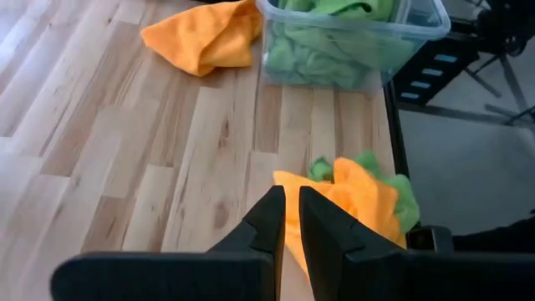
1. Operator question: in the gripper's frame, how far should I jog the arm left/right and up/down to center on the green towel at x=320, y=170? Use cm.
6.1 centimetres to the right, 10.0 centimetres down
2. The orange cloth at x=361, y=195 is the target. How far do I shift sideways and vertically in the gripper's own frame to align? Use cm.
8.7 centimetres to the right, 8.5 centimetres down
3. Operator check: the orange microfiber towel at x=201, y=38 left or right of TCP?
left
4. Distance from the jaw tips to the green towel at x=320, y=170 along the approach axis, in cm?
approx. 25.7 centimetres
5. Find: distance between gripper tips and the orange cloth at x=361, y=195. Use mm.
approx. 200 millimetres
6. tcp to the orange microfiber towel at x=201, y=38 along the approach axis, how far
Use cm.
approx. 36.6 centimetres
